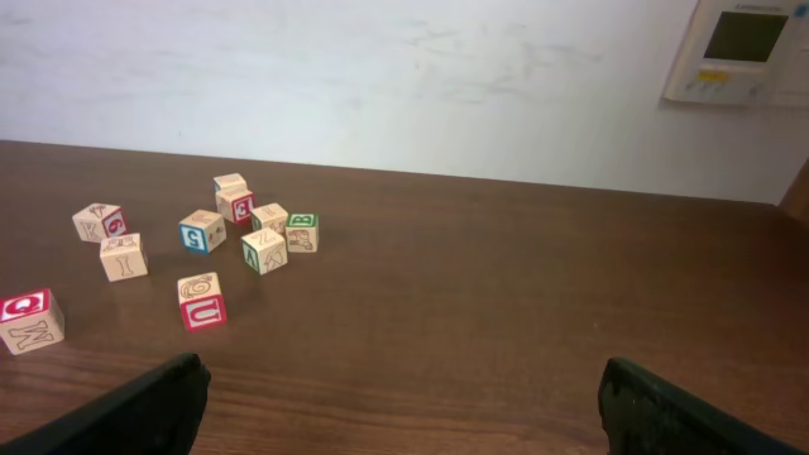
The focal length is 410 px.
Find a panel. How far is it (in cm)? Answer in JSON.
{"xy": [740, 52], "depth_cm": 51.3}
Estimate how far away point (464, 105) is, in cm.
57.6
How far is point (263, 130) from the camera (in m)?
0.607
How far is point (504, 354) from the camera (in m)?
0.329
